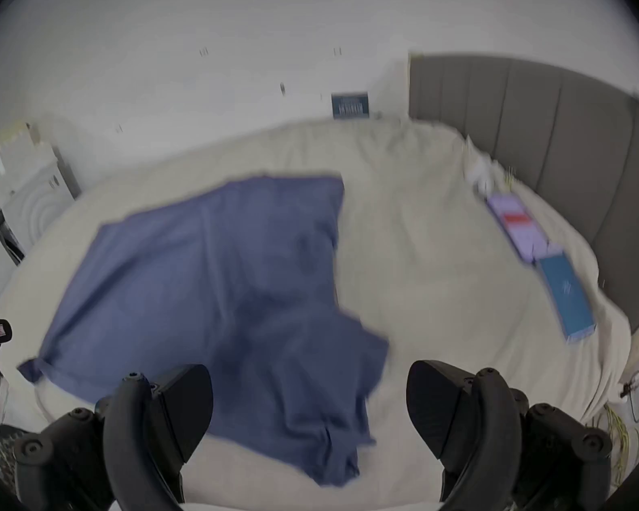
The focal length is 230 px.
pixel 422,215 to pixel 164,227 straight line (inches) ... 19.2
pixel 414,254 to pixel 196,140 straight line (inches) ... 47.5
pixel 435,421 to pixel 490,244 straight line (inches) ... 12.8
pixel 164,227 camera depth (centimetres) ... 39.7
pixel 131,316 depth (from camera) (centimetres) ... 25.4
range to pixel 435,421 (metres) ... 0.069
